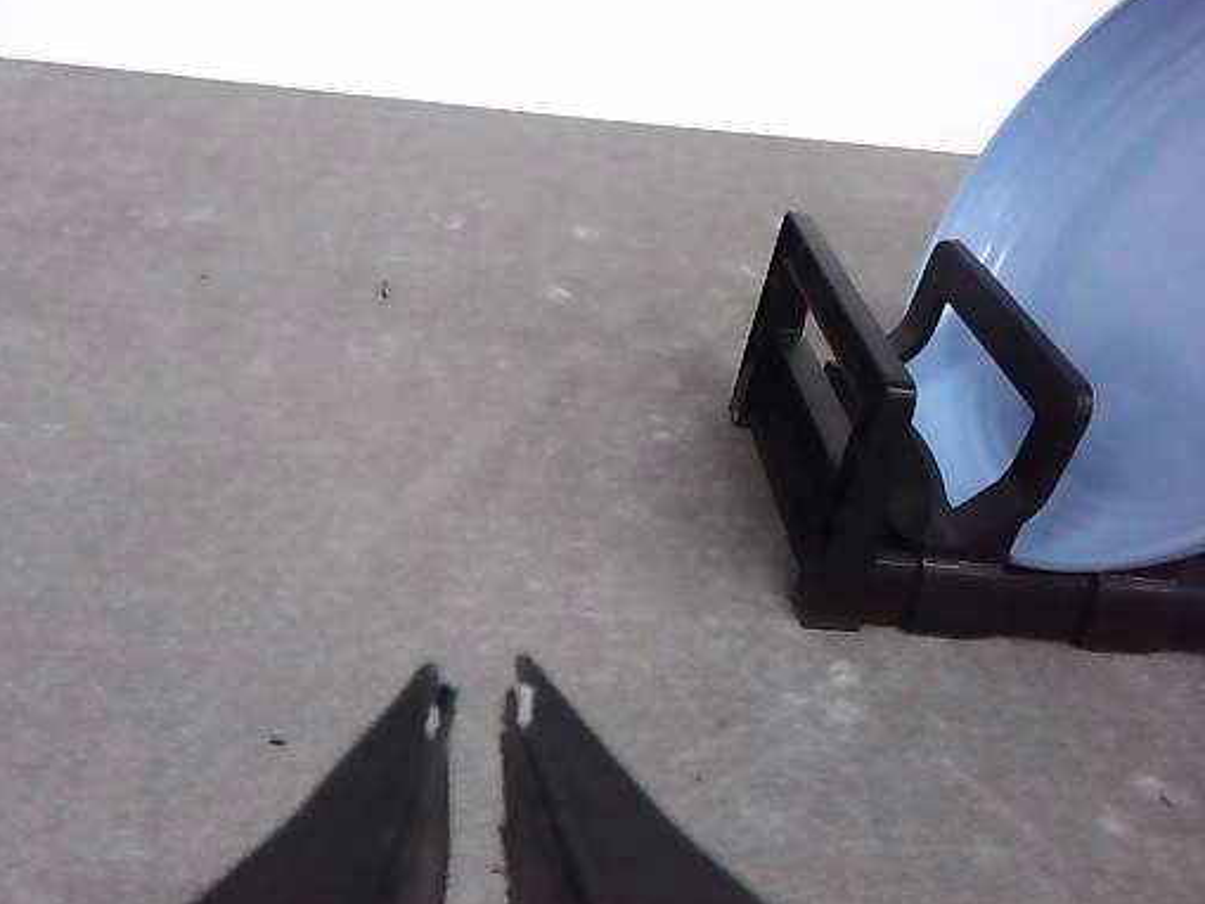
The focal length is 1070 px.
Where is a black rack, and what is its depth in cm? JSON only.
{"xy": [886, 552], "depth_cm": 30.9}
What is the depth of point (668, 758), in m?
0.26
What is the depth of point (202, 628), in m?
0.29
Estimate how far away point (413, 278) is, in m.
0.48
